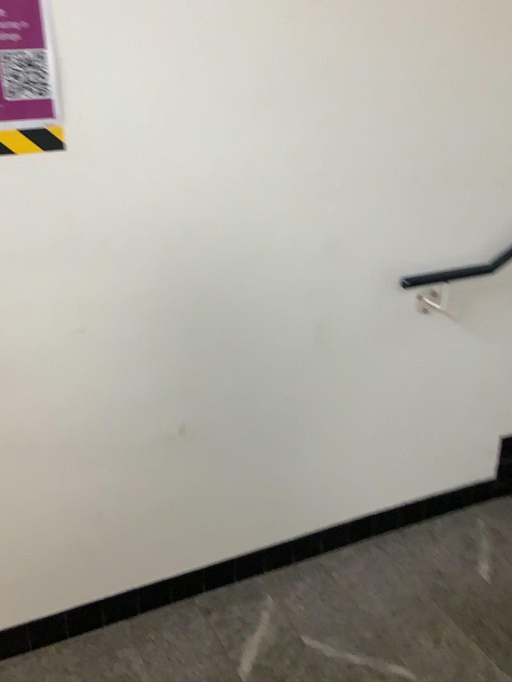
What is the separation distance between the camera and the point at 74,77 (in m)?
1.49

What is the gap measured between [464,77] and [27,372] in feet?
4.46

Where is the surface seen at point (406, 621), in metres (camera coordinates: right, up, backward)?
(0.42, -0.78, -1.99)

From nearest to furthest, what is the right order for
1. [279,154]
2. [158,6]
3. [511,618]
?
[158,6] < [279,154] < [511,618]

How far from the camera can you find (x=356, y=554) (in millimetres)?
2256

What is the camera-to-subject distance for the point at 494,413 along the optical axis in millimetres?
2414

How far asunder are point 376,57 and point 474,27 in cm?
31

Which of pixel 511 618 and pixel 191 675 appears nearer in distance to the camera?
pixel 191 675

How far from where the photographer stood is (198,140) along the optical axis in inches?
65.2

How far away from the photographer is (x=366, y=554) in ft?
7.39

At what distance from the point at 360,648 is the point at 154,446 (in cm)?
76

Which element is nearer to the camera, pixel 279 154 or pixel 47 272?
pixel 47 272

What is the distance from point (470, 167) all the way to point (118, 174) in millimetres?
1016

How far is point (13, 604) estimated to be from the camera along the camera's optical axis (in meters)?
1.85

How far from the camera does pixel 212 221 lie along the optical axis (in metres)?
1.74

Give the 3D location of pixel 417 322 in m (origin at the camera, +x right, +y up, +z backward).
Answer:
(0.48, 0.06, -2.13)

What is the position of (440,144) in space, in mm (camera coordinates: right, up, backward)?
(504, 537, -1951)

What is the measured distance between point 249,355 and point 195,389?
169mm

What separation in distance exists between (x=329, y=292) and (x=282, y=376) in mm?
265

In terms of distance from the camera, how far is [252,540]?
2.14m

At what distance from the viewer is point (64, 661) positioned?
6.10 feet

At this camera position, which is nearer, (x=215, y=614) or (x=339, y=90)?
(x=339, y=90)

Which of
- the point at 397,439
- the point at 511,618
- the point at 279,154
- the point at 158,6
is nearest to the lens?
the point at 158,6
